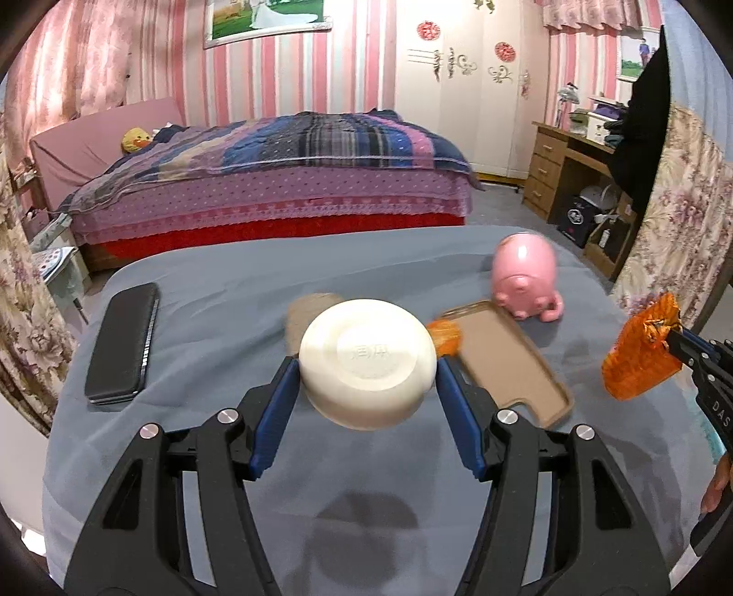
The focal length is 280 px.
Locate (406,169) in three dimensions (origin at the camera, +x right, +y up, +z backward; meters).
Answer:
(0.152, 0.467, -1.004)

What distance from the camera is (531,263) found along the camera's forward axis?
0.24 meters

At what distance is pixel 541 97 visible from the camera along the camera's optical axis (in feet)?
6.12

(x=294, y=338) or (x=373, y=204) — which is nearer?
(x=294, y=338)

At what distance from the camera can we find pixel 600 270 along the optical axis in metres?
1.30

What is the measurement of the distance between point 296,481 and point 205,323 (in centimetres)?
17.1

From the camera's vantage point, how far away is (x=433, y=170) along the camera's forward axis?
1012 millimetres

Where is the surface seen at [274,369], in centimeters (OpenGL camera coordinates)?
(-7.4, -6.3, -21.5)

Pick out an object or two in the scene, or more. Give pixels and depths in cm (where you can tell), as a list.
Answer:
- black phone (123, 344)
- round cream-white soap-like disc (366, 362): 10.7 cm

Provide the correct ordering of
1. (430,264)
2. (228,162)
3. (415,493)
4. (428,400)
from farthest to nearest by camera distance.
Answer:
1. (228,162)
2. (430,264)
3. (428,400)
4. (415,493)

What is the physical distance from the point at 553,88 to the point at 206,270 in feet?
10.32

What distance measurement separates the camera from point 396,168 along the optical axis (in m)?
1.00

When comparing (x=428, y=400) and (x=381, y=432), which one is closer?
(x=381, y=432)

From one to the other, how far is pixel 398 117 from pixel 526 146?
1368mm

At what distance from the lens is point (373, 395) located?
10.0 centimetres

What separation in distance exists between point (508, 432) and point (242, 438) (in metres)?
0.07

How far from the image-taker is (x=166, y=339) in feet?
0.74

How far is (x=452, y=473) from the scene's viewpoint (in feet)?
0.50
